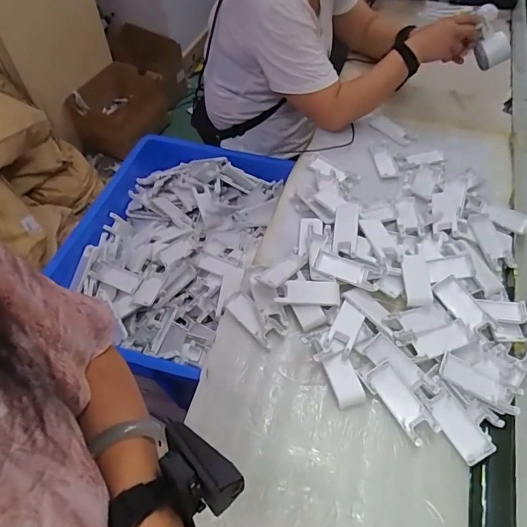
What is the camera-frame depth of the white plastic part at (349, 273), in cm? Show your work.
Edge pixels: (314, 262), (378, 285)
Physical size parallel to the image plane: about 10.5 cm
Size in pixels = sqrt((378 - 314)^2 + (285 - 262)^2) = 68 px
Focal length: about 410 px
Distance = focal length * physical size / size in pixels = 410 * 10.5 / 68 = 63.3 cm
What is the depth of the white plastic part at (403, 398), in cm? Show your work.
Edge pixels: (360, 372), (421, 445)
Physical size parallel to the image plane: about 12.6 cm
Size in pixels = sqrt((421 - 360)^2 + (445 - 372)^2) = 95 px
Distance = focal length * physical size / size in pixels = 410 * 12.6 / 95 = 54.4 cm
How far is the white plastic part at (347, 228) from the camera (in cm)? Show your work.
Edge pixels: (349, 202), (344, 251)
Physical size parallel to the image plane: about 8.3 cm
Size in pixels = sqrt((349 - 344)^2 + (251 - 202)^2) = 49 px
Distance = focal length * physical size / size in pixels = 410 * 8.3 / 49 = 69.4 cm
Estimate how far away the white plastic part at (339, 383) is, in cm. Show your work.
Edge pixels: (328, 352), (355, 405)
Physical size parallel to the image plane: about 8.1 cm
Size in pixels = sqrt((355 - 328)^2 + (405 - 352)^2) = 59 px
Distance = focal length * physical size / size in pixels = 410 * 8.1 / 59 = 56.3 cm
